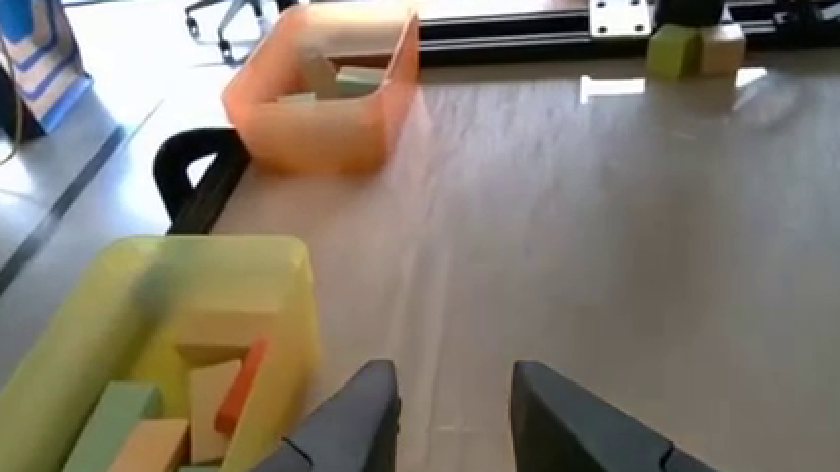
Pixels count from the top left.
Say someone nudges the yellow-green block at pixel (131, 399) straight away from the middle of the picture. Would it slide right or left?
left
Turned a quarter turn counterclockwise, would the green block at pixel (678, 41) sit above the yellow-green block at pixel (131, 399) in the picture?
yes
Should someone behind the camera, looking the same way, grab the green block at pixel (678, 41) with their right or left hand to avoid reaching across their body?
right
